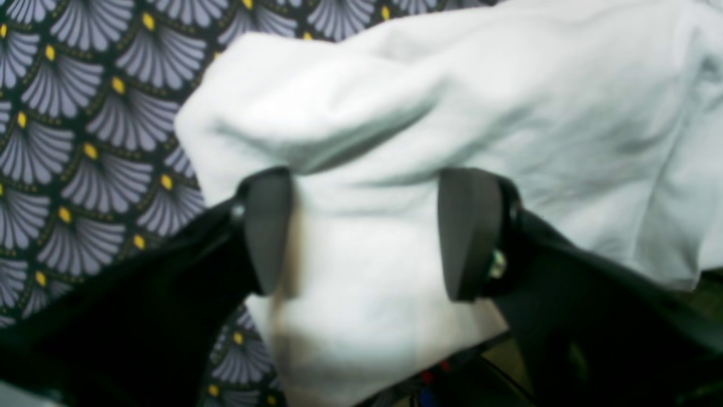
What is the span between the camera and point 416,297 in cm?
12.8

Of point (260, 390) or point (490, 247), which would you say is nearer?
point (490, 247)

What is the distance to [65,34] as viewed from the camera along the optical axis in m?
0.112

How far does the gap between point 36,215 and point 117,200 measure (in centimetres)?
2.9

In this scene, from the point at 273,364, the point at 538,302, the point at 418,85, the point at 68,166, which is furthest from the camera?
the point at 273,364

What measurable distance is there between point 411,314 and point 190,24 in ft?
0.487

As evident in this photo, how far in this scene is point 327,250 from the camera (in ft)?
0.407

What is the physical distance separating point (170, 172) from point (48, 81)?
0.052 meters

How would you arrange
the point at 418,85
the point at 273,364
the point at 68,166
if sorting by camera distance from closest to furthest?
the point at 418,85 < the point at 68,166 < the point at 273,364

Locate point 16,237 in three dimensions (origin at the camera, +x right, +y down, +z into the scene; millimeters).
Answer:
(-137, 12, 117)

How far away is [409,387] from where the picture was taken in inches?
6.58

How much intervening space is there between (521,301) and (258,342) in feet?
0.397

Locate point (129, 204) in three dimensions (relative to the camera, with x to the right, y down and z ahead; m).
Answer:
(-0.098, -0.001, 0.125)

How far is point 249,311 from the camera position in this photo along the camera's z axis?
13.0cm

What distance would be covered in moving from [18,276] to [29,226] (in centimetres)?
2.1

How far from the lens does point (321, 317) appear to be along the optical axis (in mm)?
129

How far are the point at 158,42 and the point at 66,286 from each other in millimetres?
105

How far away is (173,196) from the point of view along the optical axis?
129mm

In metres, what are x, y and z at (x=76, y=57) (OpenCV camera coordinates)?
(-0.110, -0.057, 0.114)

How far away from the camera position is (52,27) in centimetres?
11.1

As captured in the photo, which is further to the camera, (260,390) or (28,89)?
(260,390)

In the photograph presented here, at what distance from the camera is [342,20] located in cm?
13.5

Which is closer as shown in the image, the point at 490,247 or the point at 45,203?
the point at 490,247
